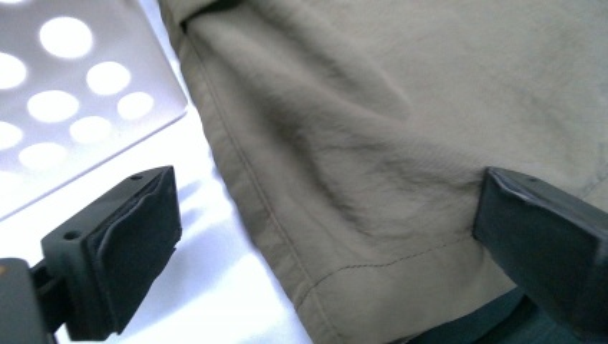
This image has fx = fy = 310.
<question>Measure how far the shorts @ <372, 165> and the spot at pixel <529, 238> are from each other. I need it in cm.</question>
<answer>roughly 4.3 cm</answer>
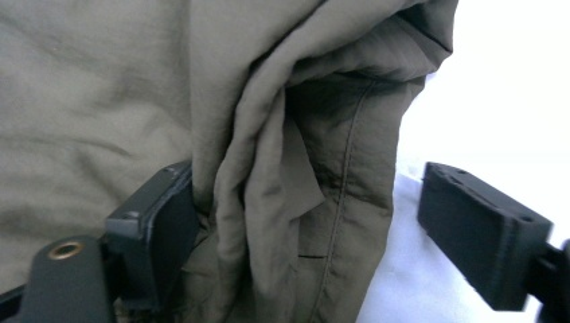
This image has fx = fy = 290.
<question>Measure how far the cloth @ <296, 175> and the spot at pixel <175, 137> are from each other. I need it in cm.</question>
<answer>roughly 7.4 cm</answer>
